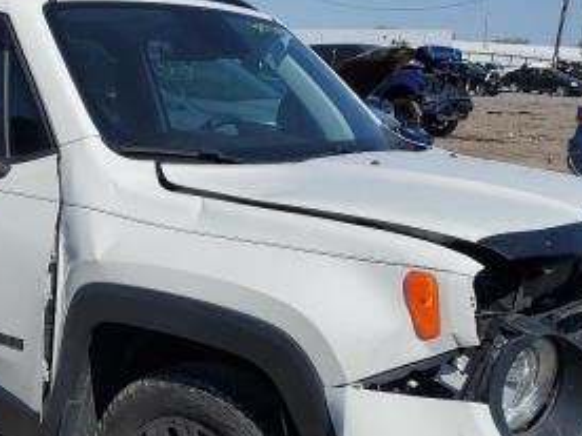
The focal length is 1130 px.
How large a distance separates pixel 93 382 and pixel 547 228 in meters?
1.38

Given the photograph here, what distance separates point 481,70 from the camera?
48881 millimetres

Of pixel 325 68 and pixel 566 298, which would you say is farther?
pixel 325 68

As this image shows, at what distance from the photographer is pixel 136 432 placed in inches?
126

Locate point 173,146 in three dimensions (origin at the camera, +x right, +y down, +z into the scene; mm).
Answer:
(-364, -222, 3532)

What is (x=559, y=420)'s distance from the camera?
2.91 meters

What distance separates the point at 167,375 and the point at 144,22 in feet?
4.64

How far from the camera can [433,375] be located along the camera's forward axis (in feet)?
9.19

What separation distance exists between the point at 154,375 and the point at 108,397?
0.31 metres

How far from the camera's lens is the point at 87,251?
3282 mm

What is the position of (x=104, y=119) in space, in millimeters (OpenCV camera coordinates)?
(-576, -306, 3501)

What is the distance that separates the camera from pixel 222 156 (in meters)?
3.52

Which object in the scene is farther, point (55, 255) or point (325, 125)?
point (325, 125)

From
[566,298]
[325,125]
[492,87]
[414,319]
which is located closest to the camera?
[414,319]

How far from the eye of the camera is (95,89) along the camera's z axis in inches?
141

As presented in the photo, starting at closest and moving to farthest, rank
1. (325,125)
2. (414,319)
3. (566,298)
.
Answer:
(414,319), (566,298), (325,125)

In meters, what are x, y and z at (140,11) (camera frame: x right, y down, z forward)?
(-0.54, -0.73, 4.05)

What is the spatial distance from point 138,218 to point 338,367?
801mm

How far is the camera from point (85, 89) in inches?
140

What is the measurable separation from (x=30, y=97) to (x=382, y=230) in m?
1.35

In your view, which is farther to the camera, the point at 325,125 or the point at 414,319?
the point at 325,125

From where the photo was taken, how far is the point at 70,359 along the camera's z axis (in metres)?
3.32

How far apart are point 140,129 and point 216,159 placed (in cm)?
26
